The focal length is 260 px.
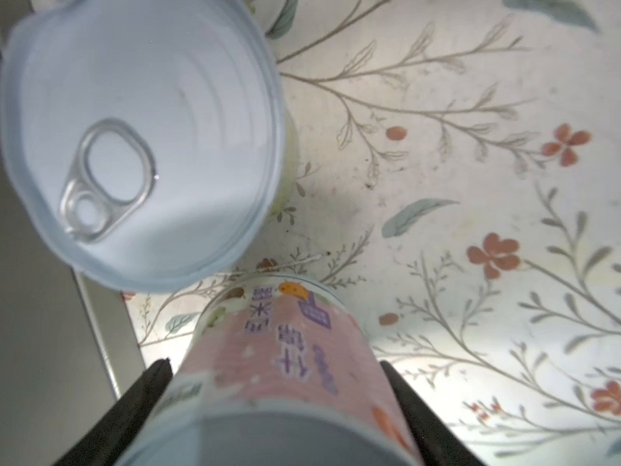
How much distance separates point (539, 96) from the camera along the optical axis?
113 mm

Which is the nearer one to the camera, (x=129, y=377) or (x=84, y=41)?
(x=84, y=41)

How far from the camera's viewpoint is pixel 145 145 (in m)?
0.059

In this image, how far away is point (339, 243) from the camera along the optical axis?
125 millimetres

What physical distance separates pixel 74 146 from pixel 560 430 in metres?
0.216

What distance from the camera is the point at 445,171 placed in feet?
0.389

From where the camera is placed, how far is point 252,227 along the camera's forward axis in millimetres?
63

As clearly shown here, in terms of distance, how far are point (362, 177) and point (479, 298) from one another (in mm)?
72

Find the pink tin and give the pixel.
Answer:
(268, 346)

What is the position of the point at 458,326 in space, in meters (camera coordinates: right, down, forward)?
(0.066, 0.040, 0.131)

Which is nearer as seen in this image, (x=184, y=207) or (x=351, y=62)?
(x=184, y=207)

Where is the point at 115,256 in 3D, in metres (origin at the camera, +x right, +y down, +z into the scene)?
(-0.053, 0.006, 0.064)

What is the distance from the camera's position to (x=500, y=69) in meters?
0.111

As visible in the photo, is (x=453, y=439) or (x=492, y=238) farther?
(x=492, y=238)

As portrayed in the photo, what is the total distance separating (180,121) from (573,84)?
0.464 feet

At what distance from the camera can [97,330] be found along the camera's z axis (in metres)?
0.113

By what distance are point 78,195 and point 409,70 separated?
12.4cm

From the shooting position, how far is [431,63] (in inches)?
4.37
